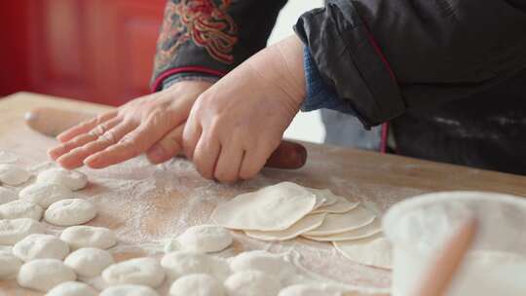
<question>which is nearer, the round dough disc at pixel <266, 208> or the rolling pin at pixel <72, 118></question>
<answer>The round dough disc</answer>
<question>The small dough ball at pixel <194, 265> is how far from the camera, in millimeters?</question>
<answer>Approximately 795 millimeters</answer>
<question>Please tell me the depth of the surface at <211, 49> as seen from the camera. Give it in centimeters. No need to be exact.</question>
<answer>Approximately 102 centimeters</answer>
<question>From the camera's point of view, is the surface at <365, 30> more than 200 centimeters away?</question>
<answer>No</answer>
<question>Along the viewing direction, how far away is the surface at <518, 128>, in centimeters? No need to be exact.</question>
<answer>Approximately 99 centimeters</answer>
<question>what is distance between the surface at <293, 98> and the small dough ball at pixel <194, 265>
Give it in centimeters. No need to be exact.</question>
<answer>Approximately 19 centimeters</answer>
